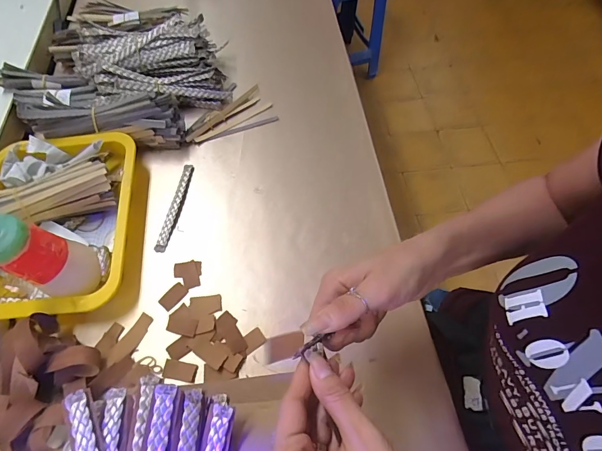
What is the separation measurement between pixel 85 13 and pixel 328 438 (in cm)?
80.0

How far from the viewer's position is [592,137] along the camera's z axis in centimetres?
145.6

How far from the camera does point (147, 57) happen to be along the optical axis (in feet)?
1.655

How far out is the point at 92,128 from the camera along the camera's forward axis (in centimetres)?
47.7

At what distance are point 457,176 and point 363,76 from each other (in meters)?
0.641

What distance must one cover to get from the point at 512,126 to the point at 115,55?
58.73 inches

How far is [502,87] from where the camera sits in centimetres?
154.6

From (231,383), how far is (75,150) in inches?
15.23

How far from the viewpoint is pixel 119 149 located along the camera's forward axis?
48.0cm

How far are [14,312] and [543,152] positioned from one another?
5.490 feet

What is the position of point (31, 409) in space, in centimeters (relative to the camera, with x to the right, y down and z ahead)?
(-26.0, 17.7, 31.9)

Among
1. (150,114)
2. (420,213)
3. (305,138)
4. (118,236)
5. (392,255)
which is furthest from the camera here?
(420,213)

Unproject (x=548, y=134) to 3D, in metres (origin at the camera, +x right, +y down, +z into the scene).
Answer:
(0.970, -0.358, 1.457)

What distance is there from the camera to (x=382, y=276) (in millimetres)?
262

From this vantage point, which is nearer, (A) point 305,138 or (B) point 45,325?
(B) point 45,325

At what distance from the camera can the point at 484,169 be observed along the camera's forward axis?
1.417m

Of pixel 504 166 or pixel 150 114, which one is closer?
pixel 150 114

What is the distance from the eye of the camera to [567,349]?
0.715ft

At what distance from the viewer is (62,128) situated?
0.470 meters

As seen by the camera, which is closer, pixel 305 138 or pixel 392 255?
pixel 392 255

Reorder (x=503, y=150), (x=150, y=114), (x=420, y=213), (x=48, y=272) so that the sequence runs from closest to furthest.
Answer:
(x=48, y=272) < (x=150, y=114) < (x=420, y=213) < (x=503, y=150)

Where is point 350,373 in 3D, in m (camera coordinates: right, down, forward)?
(0.034, 0.103, 0.248)

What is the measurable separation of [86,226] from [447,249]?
43.3 cm
